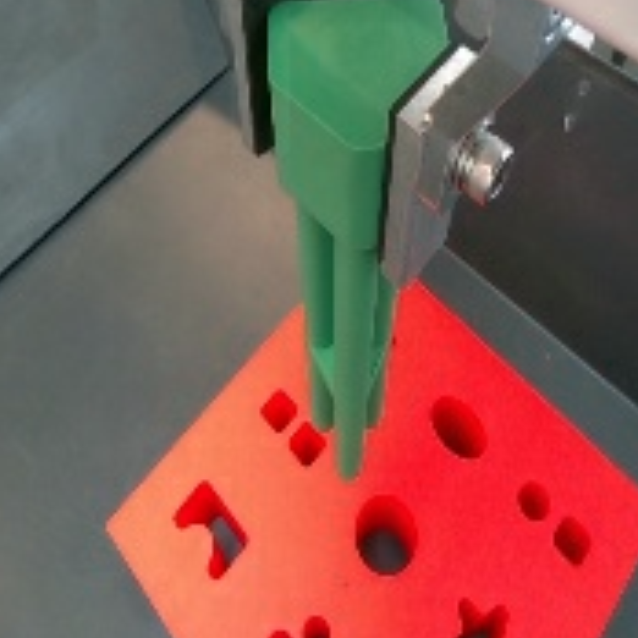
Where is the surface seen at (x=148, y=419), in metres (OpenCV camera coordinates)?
(-0.125, 0.055, 0.419)

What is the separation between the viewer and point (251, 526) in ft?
1.094

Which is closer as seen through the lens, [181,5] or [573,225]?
[573,225]

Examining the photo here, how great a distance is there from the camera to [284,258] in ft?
1.563

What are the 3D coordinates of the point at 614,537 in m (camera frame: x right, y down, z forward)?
(0.165, 0.092, 0.323)

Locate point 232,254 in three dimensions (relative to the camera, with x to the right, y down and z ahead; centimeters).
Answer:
(-7.2, -4.1, 47.9)

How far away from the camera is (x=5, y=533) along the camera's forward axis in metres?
0.387

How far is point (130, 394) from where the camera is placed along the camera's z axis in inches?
16.87

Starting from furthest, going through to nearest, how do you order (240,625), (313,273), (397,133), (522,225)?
1. (522,225)
2. (240,625)
3. (313,273)
4. (397,133)

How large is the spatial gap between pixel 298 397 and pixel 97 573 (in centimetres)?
16.0

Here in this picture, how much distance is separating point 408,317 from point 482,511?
0.347 ft

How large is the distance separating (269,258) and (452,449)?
0.188m

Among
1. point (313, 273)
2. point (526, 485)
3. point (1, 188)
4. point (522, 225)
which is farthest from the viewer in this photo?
point (1, 188)

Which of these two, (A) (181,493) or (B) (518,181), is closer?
(A) (181,493)

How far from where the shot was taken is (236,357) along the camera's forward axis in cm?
43.9

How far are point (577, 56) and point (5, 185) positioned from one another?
439mm

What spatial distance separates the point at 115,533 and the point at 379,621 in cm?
15.6

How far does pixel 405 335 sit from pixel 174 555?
0.177 meters

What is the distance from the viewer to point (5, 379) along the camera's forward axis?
17.19 inches

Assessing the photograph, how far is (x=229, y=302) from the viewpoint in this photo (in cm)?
46.0

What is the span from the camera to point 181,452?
354 millimetres

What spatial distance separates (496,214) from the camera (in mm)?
410

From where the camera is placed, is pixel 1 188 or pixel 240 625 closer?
pixel 240 625
